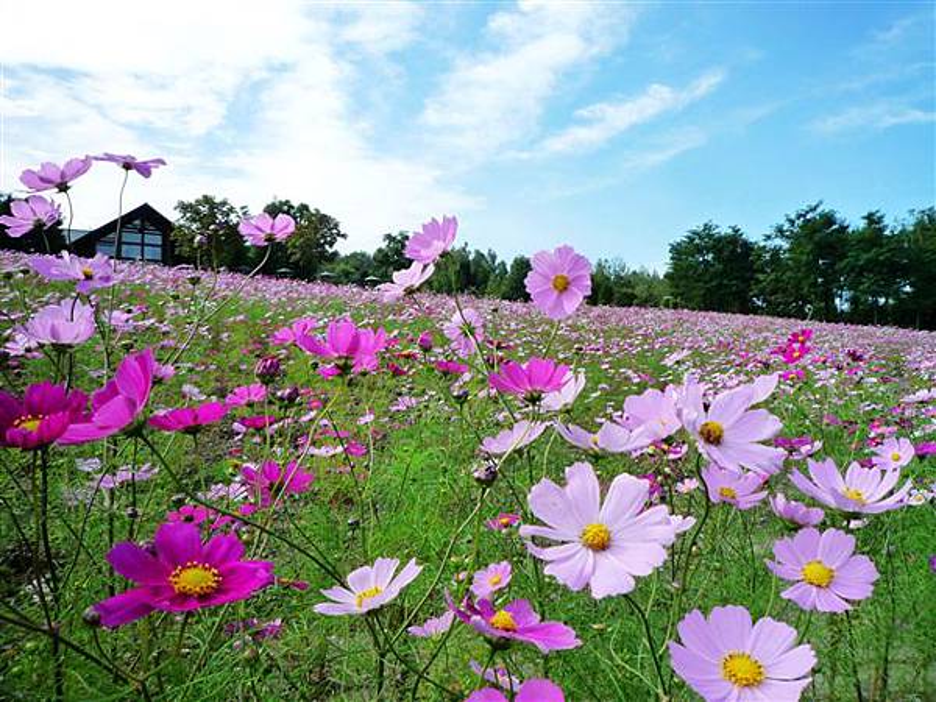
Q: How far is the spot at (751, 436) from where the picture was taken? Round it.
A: About 32 cm.
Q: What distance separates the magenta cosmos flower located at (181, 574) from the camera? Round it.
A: Around 32 cm.
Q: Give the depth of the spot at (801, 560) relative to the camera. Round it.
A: 33 cm, roughly.
